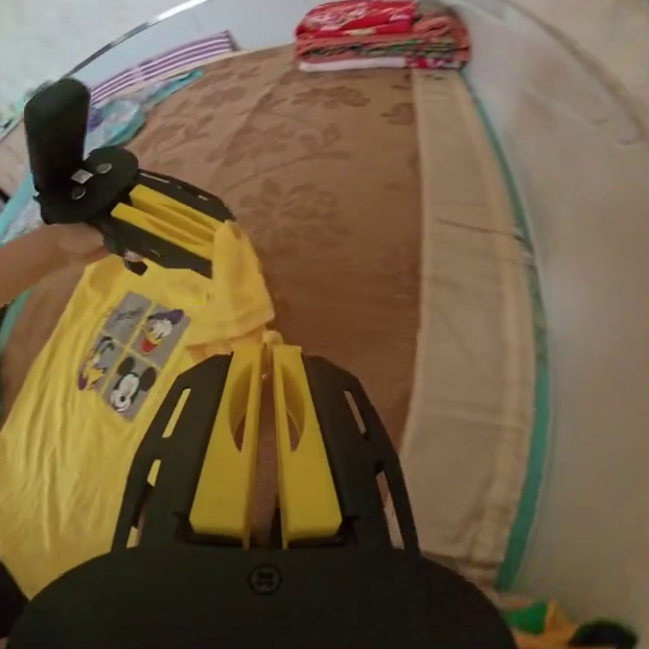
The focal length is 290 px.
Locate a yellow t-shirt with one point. (90, 424)
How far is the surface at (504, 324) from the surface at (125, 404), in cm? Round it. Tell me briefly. Around 57 cm.
